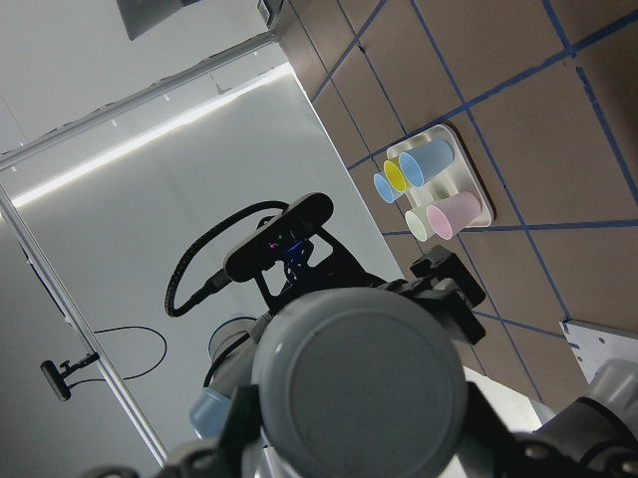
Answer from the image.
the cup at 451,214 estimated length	3.8 inches.
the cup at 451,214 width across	2.5 inches.
